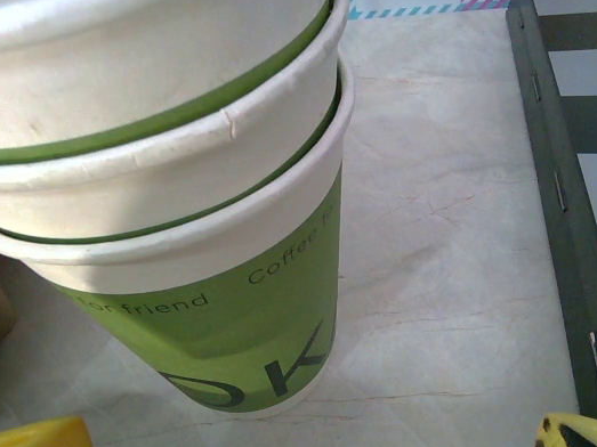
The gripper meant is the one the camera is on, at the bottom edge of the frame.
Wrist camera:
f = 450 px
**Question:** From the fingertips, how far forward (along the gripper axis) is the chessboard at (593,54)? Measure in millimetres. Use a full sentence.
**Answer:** Measured along the approach axis, the fingertips are short of the chessboard at (593,54) by 168 millimetres.

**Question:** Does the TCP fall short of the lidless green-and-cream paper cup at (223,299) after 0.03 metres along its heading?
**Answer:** No.

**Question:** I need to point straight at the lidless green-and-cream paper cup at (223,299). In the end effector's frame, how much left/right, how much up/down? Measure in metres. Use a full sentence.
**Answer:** Aligning the claw with the lidless green-and-cream paper cup at (223,299) in the gripper frame takes 0.018 metres to the left and 0.026 metres up.

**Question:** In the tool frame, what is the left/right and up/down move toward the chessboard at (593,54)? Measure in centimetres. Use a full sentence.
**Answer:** To center the chessboard at (593,54) on the tool axis, the gripper moves 13.5 centimetres to the right and 7.1 centimetres up.

